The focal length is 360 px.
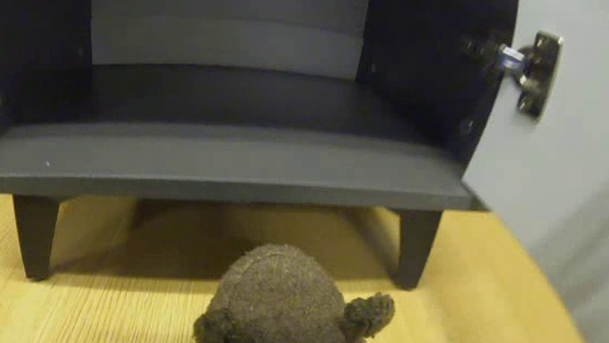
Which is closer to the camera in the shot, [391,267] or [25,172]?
[25,172]

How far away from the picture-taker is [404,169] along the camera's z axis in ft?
0.751

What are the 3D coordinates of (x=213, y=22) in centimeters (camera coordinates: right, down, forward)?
(-8.6, -19.0, 35.4)

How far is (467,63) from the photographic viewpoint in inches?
9.30

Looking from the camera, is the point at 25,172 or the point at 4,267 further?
the point at 4,267

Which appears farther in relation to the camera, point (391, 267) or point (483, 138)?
point (391, 267)

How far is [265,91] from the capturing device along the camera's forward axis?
1.018ft

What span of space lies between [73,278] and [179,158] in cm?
14.5

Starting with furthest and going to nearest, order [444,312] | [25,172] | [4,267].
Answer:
1. [444,312]
2. [4,267]
3. [25,172]

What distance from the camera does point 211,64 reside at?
379 millimetres

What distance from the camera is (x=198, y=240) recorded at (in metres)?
0.284

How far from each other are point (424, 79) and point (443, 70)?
0.030 meters

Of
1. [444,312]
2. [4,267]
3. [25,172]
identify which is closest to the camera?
[25,172]

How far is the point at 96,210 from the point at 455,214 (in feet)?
1.343

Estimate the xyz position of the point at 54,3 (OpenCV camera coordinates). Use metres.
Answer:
(-0.189, -0.176, 0.216)

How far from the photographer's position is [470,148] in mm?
244

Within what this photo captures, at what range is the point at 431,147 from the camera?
275 mm

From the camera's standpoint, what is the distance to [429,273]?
319 millimetres

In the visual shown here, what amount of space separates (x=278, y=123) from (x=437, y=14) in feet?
0.587

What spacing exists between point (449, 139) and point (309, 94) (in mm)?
132

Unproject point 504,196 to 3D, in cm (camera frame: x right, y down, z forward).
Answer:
(12.1, 1.1, 19.1)

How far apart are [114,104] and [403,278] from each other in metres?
0.282

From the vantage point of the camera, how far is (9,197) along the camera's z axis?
0.269m
